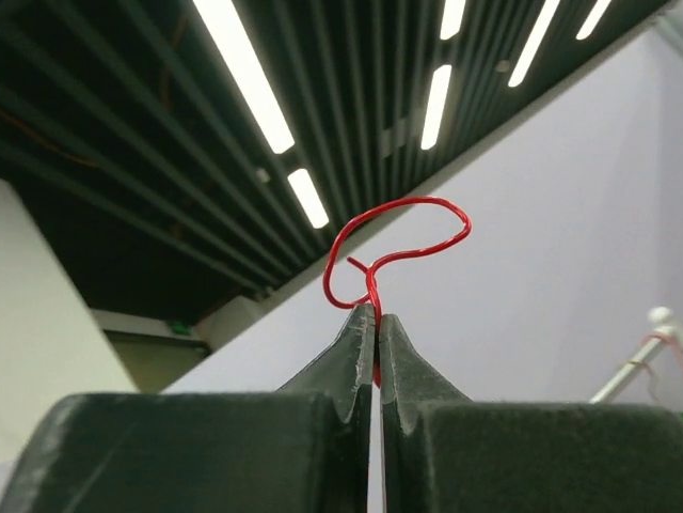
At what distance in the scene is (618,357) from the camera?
0.712 metres

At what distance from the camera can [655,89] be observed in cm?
79.8

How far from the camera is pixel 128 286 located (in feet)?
9.574

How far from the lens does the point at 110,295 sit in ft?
9.408

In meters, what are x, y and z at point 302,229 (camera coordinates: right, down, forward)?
(-0.300, -0.215, 3.703)

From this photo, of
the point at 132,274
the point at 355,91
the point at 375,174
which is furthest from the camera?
the point at 375,174

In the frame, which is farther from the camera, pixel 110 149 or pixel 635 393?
pixel 110 149

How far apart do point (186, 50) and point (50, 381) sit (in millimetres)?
1219

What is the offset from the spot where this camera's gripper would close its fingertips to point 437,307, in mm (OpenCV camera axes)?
(148, 65, 611)

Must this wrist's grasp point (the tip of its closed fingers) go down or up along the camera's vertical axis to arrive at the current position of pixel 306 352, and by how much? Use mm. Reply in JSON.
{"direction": "down", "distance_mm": 136}

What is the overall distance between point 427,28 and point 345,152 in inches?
36.53

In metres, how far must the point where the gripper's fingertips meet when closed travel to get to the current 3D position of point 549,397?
0.681

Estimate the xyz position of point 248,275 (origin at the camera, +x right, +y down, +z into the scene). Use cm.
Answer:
(-74.0, 15.1, 377.6)

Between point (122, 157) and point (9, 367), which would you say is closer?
point (9, 367)

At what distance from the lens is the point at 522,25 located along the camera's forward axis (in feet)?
10.414

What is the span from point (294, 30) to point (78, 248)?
146.6 centimetres

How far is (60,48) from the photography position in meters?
1.456

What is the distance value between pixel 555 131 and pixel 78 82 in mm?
1448

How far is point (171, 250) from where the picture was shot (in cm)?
287.6

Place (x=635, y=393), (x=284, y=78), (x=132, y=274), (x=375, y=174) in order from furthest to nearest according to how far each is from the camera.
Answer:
(x=375, y=174)
(x=132, y=274)
(x=284, y=78)
(x=635, y=393)

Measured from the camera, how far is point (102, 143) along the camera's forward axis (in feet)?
6.168

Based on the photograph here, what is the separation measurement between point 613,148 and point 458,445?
0.915 meters

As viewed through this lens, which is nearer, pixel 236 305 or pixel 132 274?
pixel 132 274

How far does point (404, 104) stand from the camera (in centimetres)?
309.1

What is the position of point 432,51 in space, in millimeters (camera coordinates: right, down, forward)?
(554, -1235, 2750)

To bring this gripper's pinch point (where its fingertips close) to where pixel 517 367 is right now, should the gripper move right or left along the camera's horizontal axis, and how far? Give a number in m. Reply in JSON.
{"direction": "right", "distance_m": 0.274}

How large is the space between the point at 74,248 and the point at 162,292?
3.146 feet
